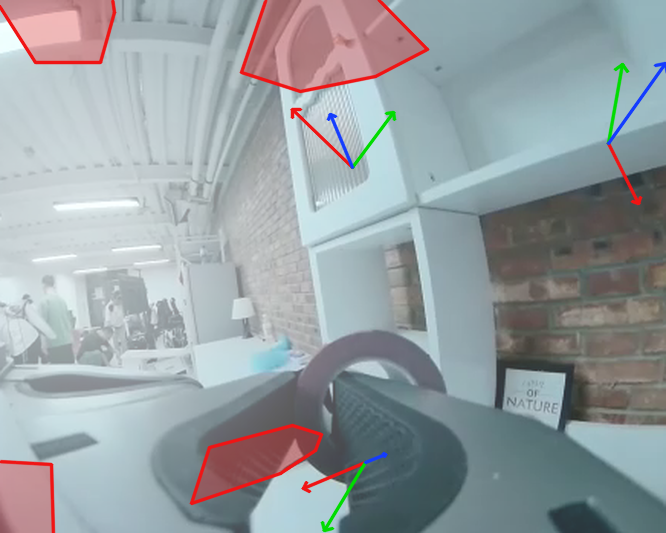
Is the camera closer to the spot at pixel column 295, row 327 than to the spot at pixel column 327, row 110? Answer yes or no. no
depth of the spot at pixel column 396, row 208 30.6 centimeters
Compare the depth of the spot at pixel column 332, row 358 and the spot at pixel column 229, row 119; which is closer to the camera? the spot at pixel column 332, row 358
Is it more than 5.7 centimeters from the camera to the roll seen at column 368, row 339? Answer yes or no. yes
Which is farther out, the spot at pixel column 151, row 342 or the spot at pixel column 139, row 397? the spot at pixel column 151, row 342
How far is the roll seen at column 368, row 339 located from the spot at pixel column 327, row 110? 45.4 centimeters
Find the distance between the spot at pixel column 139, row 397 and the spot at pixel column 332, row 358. 8.7 centimeters
